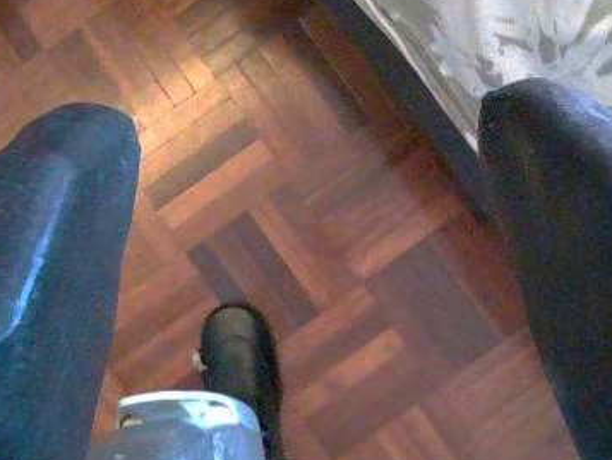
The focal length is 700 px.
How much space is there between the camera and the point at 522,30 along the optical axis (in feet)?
1.062

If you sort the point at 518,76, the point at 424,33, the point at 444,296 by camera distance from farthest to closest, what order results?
the point at 444,296 → the point at 424,33 → the point at 518,76

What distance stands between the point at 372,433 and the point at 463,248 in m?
0.200

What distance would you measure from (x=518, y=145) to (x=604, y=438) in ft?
0.120

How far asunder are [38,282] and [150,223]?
25.06 inches

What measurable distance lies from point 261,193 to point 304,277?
93mm

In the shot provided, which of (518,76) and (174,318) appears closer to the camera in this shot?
(518,76)

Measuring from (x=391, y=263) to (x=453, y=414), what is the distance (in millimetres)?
156

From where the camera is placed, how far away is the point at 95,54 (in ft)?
2.262

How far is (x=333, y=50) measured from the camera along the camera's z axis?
68.5 cm

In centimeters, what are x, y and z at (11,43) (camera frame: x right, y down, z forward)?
(-29.9, -18.9, 69.2)

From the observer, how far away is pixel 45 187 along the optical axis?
6.8 cm

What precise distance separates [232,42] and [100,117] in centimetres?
62.8

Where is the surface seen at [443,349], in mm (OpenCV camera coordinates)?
(134, 116, 675)

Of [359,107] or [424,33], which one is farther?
[359,107]

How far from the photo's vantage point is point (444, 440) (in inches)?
26.42

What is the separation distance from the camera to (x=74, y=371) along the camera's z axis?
72mm

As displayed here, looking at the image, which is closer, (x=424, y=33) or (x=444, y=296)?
(x=424, y=33)

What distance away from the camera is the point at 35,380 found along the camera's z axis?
0.206ft

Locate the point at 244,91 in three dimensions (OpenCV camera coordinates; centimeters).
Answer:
(-6.2, -13.8, 68.7)

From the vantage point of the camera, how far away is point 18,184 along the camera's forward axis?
0.222ft

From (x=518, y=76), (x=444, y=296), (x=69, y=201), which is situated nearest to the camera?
(x=69, y=201)

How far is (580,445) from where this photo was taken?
3.05 inches
